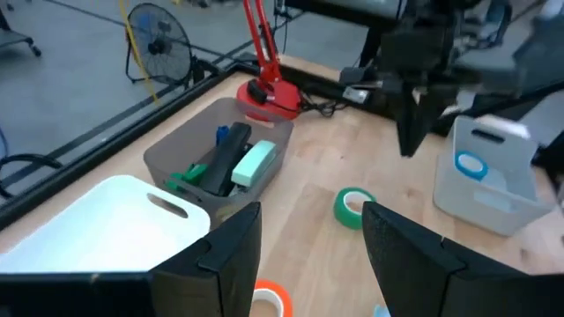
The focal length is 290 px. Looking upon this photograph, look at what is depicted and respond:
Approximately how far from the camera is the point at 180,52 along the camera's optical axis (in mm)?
2062

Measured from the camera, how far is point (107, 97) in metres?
2.12

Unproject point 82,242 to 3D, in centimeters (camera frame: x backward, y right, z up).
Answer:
(-31.2, -22.3, -9.0)

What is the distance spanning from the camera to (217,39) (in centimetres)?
319.0

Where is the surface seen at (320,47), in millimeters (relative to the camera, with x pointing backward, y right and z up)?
(-3123, 397, 1256)

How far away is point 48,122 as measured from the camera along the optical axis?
1838 millimetres

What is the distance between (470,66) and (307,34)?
338.8cm

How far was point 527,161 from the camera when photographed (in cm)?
49.4

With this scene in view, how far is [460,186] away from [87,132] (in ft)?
6.80

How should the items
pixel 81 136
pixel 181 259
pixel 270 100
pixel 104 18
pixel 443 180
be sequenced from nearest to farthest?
pixel 181 259, pixel 443 180, pixel 270 100, pixel 81 136, pixel 104 18

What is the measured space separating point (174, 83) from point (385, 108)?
6.605 ft

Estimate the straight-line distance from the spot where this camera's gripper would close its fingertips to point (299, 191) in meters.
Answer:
0.35

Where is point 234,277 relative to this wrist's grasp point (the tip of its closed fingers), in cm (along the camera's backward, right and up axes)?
(4.0, -2.2, -1.0)

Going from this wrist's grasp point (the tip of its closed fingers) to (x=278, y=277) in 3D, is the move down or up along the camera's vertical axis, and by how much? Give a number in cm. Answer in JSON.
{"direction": "down", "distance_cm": 12.2}

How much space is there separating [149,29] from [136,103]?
0.54 metres

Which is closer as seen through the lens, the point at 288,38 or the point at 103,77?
the point at 103,77

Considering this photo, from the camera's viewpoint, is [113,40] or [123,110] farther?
[113,40]

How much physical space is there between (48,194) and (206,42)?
9.993ft

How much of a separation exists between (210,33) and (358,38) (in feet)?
5.79

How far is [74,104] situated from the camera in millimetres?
2014

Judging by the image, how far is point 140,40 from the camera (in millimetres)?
2085

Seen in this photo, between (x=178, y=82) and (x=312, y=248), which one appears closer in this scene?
(x=312, y=248)

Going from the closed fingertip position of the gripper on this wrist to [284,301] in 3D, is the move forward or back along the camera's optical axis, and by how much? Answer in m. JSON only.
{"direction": "forward", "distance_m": 0.192}

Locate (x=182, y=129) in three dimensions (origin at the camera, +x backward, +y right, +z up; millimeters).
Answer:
(-411, -146, 46)

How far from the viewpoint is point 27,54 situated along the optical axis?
2.44 meters

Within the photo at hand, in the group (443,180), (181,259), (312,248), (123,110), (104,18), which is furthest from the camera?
(104,18)

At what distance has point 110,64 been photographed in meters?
2.49
